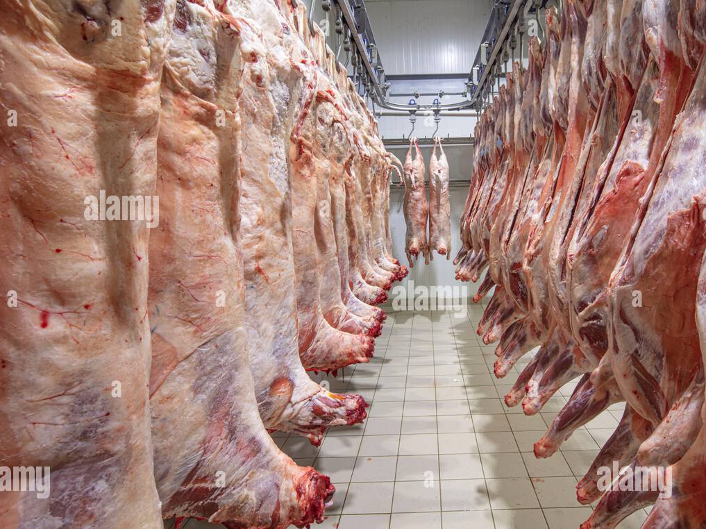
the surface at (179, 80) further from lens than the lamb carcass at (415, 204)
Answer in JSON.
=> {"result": false}
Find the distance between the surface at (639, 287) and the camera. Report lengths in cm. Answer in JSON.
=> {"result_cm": 121.4}
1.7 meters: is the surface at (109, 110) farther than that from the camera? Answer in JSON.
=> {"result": false}
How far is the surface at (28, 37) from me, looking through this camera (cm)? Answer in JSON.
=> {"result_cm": 81.3}
